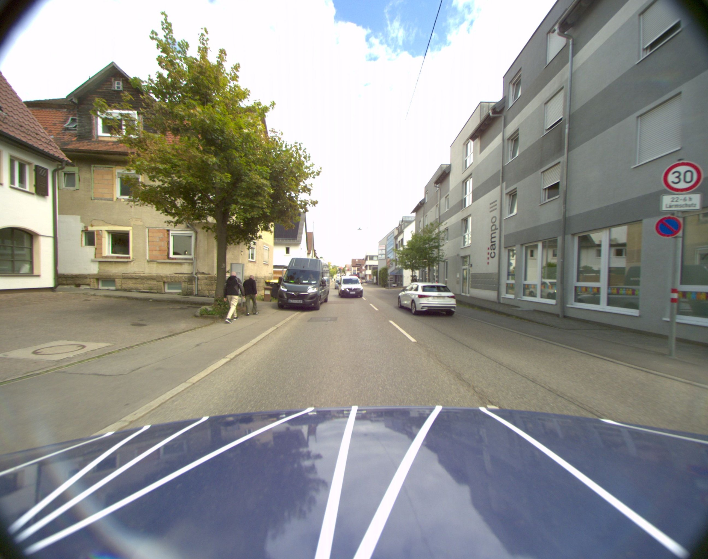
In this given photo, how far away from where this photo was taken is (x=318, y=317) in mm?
10873

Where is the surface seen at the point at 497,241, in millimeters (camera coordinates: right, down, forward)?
(7963, -2244, 13897)

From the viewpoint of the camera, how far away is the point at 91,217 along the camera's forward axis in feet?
44.3

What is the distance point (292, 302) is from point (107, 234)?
11557 millimetres

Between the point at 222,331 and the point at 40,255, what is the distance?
9.45 metres

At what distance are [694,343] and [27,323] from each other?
1661 cm

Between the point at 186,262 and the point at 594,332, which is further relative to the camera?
the point at 186,262

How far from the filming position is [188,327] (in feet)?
25.1

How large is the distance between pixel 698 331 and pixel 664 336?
2.60 feet

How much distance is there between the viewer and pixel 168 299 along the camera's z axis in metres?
13.2

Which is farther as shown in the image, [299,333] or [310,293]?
[310,293]

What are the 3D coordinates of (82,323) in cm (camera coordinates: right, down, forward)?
(-793, 119, 722)

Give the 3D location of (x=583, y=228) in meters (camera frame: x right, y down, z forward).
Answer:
(7.81, -1.84, 8.52)

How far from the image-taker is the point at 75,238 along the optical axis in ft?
44.3

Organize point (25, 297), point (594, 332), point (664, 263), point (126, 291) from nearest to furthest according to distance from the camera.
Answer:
point (664, 263) < point (594, 332) < point (25, 297) < point (126, 291)

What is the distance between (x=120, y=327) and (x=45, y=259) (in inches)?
284

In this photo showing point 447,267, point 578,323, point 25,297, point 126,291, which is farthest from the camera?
point 447,267

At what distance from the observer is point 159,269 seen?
13903 millimetres

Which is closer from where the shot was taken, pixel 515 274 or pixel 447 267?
pixel 515 274

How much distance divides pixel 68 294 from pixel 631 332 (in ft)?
72.5

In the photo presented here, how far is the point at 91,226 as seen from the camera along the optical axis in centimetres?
1356

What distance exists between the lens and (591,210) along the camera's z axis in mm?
8181

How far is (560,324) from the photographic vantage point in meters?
8.76
